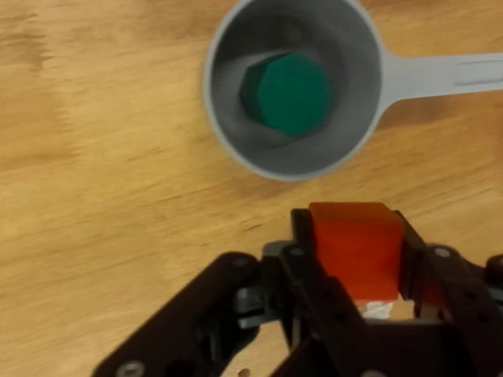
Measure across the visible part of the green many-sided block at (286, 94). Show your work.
True span ≈ 3.7 cm
Opposite edges: (273, 128), (302, 55)
Apparent span = √((302 − 273)² + (128 − 55)²) = 79 px
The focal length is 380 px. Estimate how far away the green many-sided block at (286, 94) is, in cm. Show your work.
Distance from the camera = focal length × true span / apparent span = 380 × 3.7 / 79 = 17.8 cm
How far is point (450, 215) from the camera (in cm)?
30.0
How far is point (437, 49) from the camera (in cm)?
25.6
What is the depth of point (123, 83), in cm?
20.2
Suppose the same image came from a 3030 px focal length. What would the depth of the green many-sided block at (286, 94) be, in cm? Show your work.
Distance from the camera = focal length × true span / apparent span = 3030 × 3.7 / 79 = 141.9 cm
